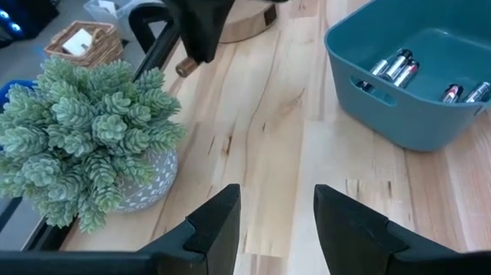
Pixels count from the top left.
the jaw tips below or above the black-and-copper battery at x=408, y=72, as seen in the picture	below
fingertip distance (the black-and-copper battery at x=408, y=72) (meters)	0.272
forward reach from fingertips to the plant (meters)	0.082
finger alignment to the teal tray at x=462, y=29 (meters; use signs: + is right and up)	[0.231, 0.076]
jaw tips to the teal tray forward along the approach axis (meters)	0.255
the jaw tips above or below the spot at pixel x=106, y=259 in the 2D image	above
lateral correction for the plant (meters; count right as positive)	-0.127
